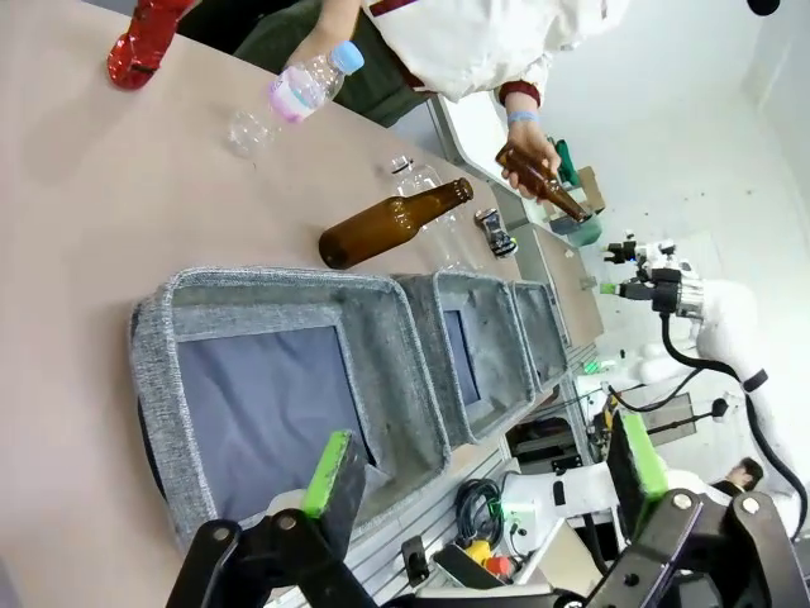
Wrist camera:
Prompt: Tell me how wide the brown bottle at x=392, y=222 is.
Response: about 0.050 m

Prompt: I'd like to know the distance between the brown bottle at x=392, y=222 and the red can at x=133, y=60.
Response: about 0.316 m

